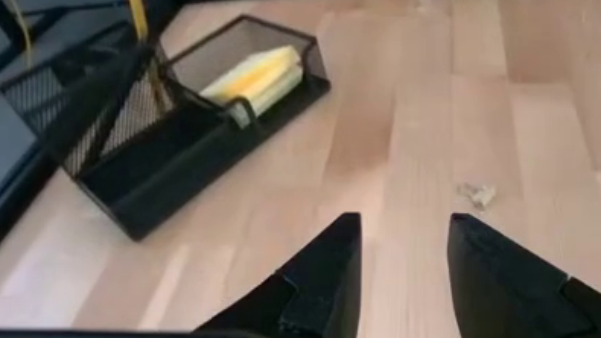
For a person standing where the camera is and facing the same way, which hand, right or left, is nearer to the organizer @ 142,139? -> left
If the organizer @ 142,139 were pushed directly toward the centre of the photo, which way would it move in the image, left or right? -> right
